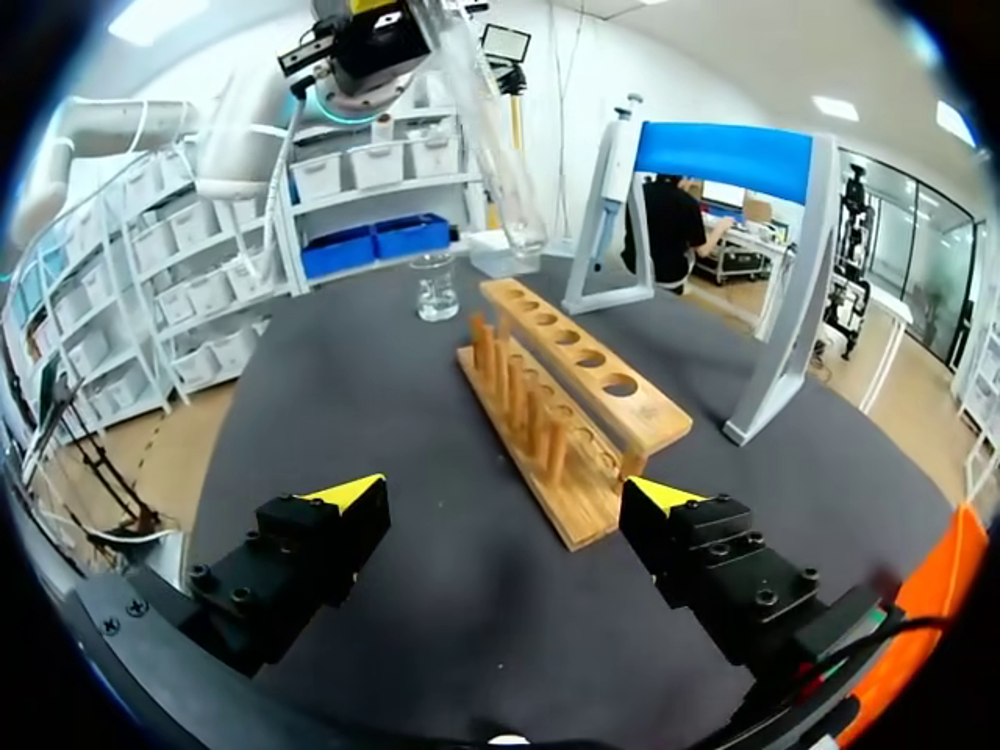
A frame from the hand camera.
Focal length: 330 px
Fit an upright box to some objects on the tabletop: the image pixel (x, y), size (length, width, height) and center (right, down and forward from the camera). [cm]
- wooden test tube rack: [575, 472], [27.7, 6.9, 8.6], [2.0, -0.4, 26.8] cm

